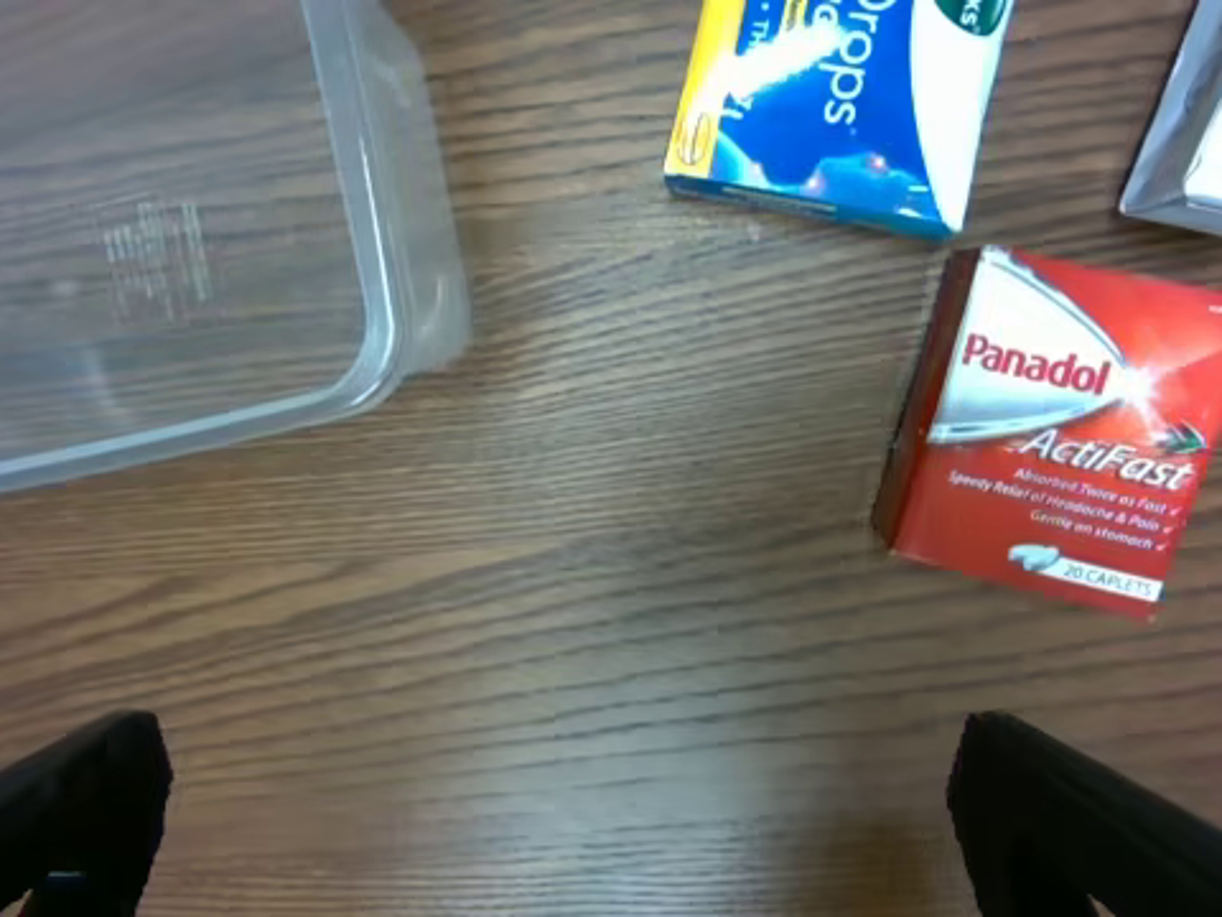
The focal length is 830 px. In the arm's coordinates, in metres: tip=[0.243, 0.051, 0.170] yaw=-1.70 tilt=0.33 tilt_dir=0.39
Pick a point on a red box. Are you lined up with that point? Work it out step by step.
Red box: pixel (1083, 365)
Going straight down, the gripper lands at: (643, 487)
Error right in the image ≈ 0.116 m
Error up in the image ≈ 0.042 m
Image right, in the arm's axes = (cos(yaw), sin(yaw)) = (cos(-1.70), sin(-1.70)) = (-0.129, -0.992)
Image up, in the arm's axes = (-sin(yaw), cos(yaw)) = (0.992, -0.129)
Move = error right × image right + error up × image up = 0.116 × (-0.129, -0.992) + 0.042 × (0.992, -0.129) = (0.027, -0.120) m
Target = tip + move = (0.243, 0.051) + (0.027, -0.120) = (0.270, -0.069) m
Length of the move = √(0.027² + (-0.120)²) = 0.123 m
Lined up (within 0.02 m)? 0.123 ≥ 0.02, so no
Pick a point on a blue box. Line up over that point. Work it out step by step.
Blue box: pixel (828, 126)
Going straight down, the gripper lands at: (643, 487)
Error right in the image ≈ 0.049 m
Error up in the image ≈ 0.104 m
Image right, in the arm's axes = (cos(yaw), sin(yaw)) = (cos(-1.70), sin(-1.70)) = (-0.129, -0.992)
Image up, in the arm's axes = (-sin(yaw), cos(yaw)) = (0.992, -0.129)
Move = error right × image right + error up × image up = 0.049 × (-0.129, -0.992) + 0.104 × (0.992, -0.129) = (0.097, -0.062) m
Target = tip + move = (0.243, 0.051) + (0.097, -0.062) = (0.340, -0.011) m
Length of the move = √(0.097² + (-0.062)²) = 0.115 m
Lined up to begin with (within 0.02 m)? 0.115 ≥ 0.02, so no
